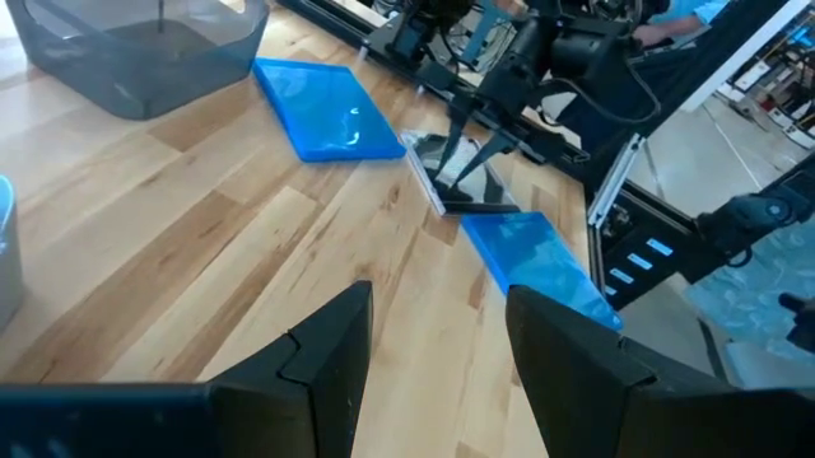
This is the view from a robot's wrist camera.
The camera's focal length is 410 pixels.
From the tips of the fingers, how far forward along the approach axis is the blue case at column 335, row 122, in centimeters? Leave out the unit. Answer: 41.7
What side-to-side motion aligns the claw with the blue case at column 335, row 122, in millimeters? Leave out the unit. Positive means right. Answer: -103
